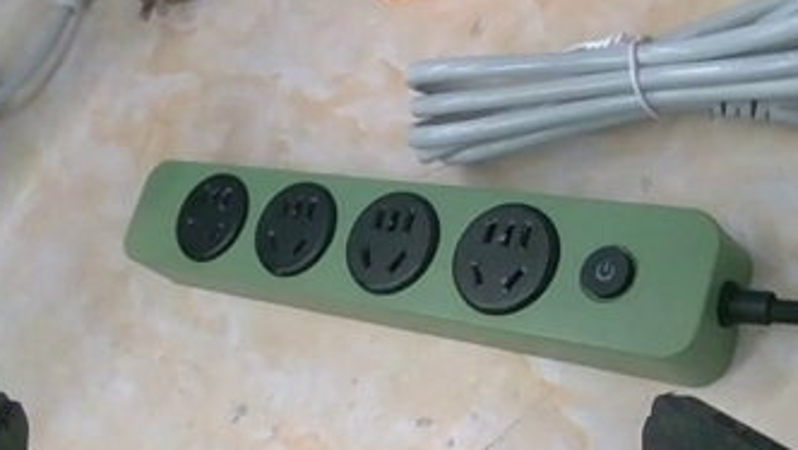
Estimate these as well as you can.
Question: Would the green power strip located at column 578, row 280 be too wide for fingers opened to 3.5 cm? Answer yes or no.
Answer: Yes

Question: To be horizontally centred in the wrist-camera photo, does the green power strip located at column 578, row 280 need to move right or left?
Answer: Left

